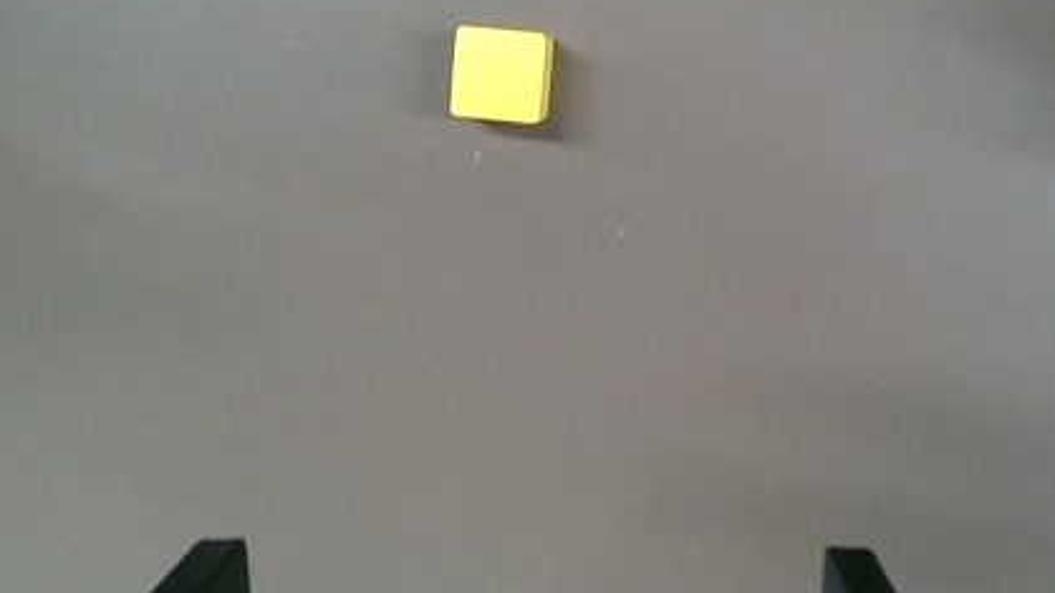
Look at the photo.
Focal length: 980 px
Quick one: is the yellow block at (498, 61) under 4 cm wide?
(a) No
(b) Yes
(a) No
